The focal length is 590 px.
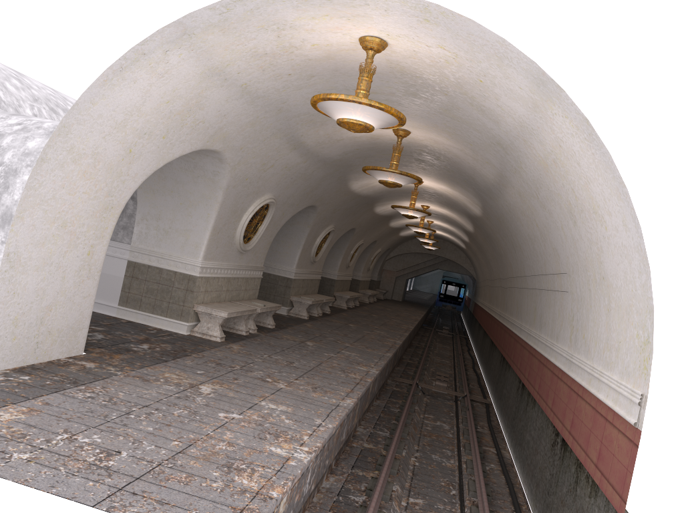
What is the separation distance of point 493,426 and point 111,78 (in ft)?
33.5

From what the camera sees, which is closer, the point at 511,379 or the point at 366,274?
the point at 511,379

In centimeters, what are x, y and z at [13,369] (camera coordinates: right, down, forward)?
(-325, 111, 585)

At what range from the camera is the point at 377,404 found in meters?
12.2

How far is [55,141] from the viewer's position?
548 centimetres

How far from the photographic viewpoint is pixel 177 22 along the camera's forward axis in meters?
5.27

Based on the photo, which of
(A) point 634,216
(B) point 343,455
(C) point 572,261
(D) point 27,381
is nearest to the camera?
(A) point 634,216

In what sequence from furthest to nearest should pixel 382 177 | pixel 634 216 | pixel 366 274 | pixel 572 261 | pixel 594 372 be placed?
pixel 366 274 → pixel 382 177 → pixel 572 261 → pixel 594 372 → pixel 634 216

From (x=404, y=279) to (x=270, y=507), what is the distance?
1271 inches

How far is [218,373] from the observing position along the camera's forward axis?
753 centimetres

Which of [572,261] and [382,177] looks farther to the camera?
[382,177]

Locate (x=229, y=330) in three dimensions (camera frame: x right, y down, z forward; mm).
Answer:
(-2078, 1375, 10939)

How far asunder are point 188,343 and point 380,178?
3.97 metres

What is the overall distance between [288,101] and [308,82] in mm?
591

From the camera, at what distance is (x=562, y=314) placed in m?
8.01

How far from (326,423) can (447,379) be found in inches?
403

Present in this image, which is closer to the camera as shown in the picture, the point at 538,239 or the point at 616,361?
the point at 616,361

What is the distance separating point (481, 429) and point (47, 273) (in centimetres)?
896

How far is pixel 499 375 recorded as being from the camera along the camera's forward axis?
1512 centimetres

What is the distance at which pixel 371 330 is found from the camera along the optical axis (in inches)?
643

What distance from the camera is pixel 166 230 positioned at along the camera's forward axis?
387 inches

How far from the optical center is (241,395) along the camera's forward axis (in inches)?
263

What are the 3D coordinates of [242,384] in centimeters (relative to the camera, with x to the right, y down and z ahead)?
(-121, 156, 722)
